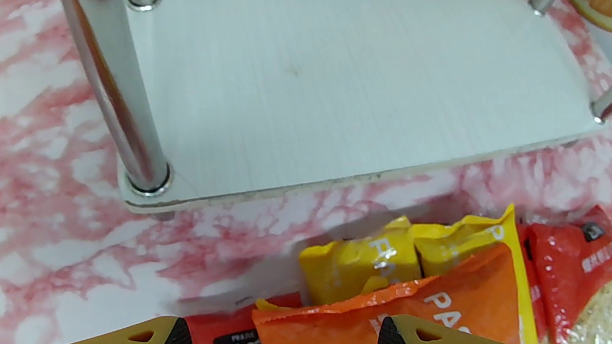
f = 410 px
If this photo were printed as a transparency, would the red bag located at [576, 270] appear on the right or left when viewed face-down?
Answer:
left
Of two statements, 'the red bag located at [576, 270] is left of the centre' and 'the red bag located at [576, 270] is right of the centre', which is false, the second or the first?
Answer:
the first
